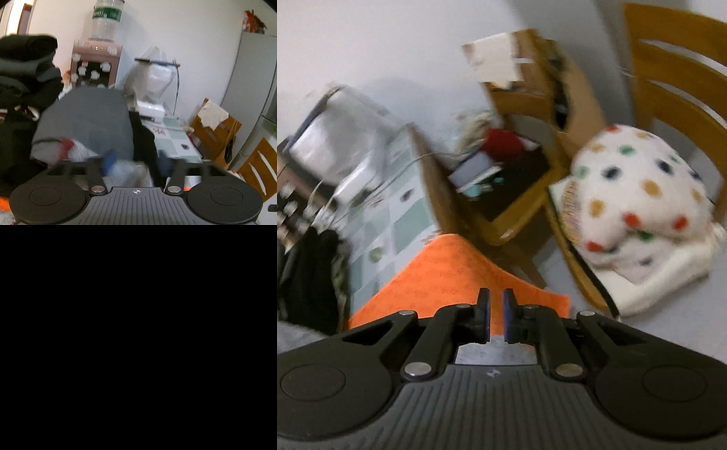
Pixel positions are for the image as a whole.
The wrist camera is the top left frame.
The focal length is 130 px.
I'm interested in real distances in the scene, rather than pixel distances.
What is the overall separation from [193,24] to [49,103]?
1099 millimetres

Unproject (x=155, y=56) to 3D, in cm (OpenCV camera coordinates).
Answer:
(11.5, -39.9, 73.5)

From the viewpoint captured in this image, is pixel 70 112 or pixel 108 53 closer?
pixel 70 112

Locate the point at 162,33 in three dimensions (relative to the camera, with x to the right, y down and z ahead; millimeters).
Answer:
(188, -629, 778)

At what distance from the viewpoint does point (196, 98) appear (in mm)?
1079

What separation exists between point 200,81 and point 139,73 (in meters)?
0.670

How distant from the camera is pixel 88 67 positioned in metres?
0.638

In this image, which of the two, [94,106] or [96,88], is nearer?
[94,106]

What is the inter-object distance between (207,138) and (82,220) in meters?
1.091

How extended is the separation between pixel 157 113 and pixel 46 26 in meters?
1.040

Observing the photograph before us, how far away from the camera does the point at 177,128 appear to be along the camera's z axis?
0.667 meters

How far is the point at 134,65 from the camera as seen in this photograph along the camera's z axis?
2.855 feet

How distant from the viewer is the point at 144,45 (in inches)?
31.92

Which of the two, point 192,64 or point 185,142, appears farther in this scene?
point 192,64

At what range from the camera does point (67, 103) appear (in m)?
0.236

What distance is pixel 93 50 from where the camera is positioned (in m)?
0.591

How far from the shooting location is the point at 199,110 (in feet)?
3.422
